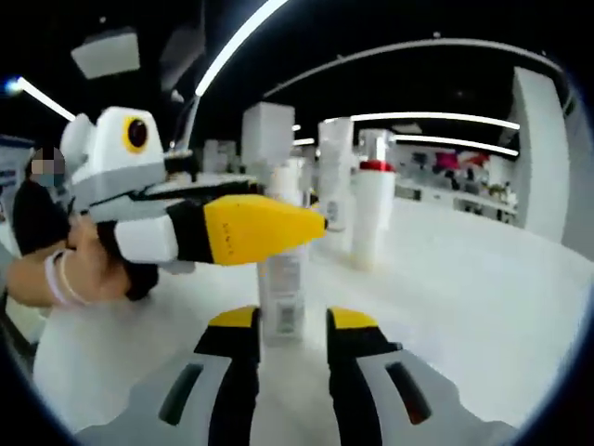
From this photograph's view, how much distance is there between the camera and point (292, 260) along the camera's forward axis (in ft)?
0.325

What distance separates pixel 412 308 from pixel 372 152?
0.562 feet

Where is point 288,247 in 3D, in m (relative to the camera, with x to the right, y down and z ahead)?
(-0.003, 0.011, 0.084)

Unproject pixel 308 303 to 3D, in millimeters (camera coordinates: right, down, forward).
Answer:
(13, 74, 171)

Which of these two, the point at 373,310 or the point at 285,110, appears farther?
the point at 285,110

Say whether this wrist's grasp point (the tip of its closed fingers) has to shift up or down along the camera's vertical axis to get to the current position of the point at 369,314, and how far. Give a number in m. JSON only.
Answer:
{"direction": "down", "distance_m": 0.025}

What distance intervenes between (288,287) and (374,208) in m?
0.148

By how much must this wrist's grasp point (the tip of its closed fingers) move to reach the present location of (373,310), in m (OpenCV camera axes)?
(0.060, 0.024, 0.028)

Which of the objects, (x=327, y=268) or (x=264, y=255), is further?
(x=327, y=268)

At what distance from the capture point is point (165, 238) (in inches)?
2.88

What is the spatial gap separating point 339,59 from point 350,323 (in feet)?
10.659

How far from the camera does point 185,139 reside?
0.601 meters

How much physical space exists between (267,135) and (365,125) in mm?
2417

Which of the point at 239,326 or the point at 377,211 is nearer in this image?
the point at 239,326

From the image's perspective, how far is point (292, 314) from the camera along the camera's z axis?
111 millimetres

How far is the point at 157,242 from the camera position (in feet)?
0.238

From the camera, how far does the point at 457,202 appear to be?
1.618 meters

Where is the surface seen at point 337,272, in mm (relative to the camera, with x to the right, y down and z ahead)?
(51, 59, 226)

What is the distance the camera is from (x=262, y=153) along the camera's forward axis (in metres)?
3.767

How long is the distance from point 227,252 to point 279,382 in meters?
0.088

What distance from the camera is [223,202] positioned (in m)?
0.079

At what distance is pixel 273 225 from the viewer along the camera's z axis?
8.1cm

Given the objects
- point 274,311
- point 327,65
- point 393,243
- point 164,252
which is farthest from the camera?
point 327,65

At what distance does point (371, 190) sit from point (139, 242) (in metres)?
0.211

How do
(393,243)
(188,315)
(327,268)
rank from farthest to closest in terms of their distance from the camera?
(393,243)
(327,268)
(188,315)

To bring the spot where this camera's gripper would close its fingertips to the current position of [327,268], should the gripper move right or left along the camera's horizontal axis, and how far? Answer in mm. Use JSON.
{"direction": "right", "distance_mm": 28}

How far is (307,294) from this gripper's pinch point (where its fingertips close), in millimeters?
60
